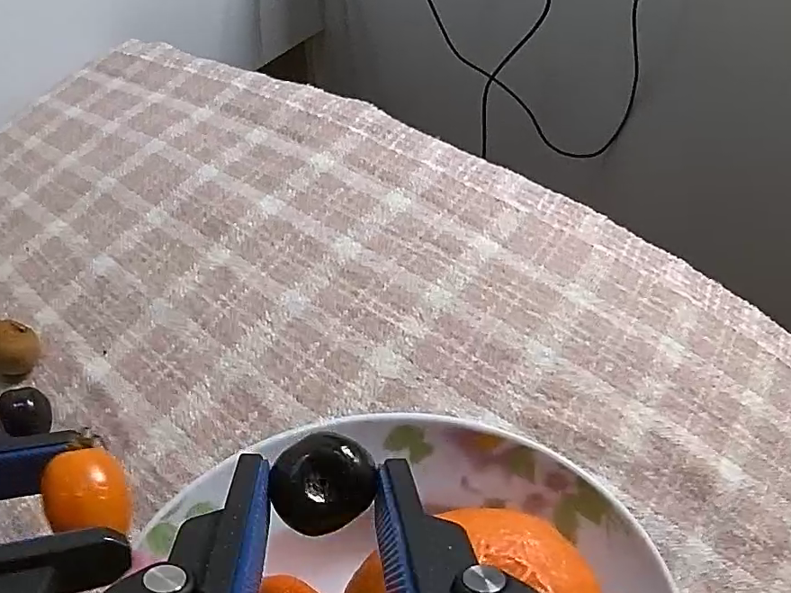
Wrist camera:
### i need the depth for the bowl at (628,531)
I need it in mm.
141 millimetres

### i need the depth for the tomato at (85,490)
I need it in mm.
125 millimetres

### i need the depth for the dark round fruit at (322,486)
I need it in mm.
115 millimetres

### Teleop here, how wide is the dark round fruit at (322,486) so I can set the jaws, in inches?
0.9 inches

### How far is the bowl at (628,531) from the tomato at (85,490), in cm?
15.4 centimetres

